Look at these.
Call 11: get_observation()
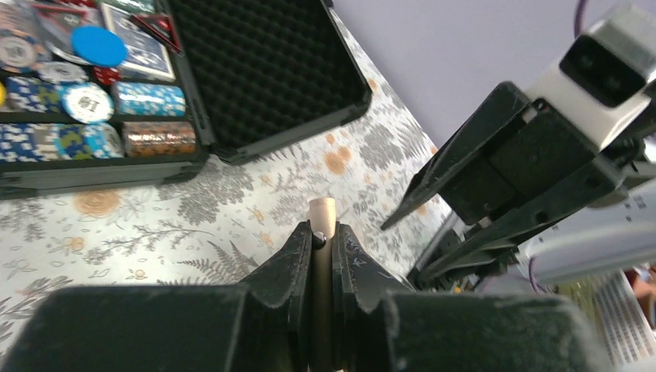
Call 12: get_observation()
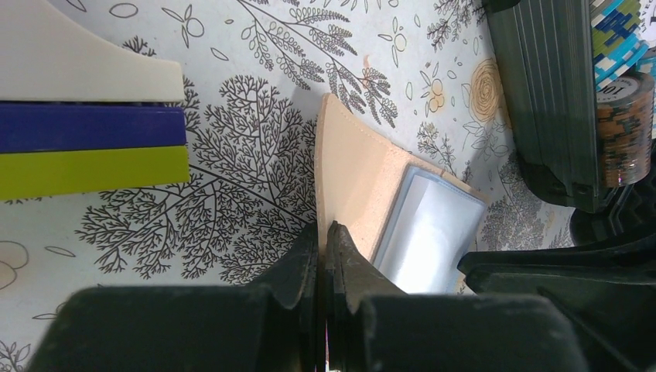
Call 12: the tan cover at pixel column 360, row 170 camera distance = 15.8 centimeters
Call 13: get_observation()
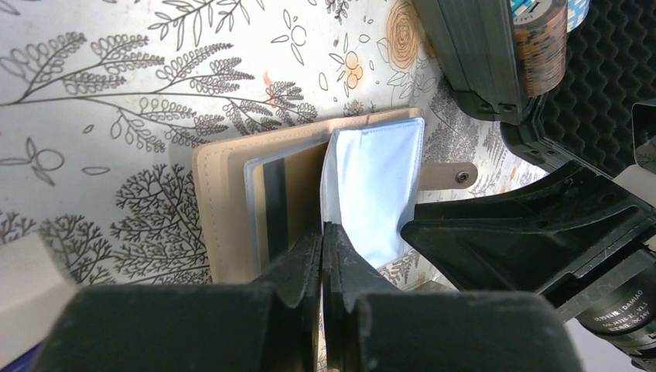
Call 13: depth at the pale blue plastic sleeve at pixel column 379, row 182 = 19.7 centimeters
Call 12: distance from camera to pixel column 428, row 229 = 18.9 centimeters
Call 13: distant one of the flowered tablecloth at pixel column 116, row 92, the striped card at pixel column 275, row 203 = the striped card
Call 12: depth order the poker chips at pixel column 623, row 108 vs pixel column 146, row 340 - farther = the poker chips at pixel column 623, row 108
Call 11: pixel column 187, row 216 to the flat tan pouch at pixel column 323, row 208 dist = 32.6 centimeters
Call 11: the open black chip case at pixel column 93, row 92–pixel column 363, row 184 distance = 43.2 centimeters
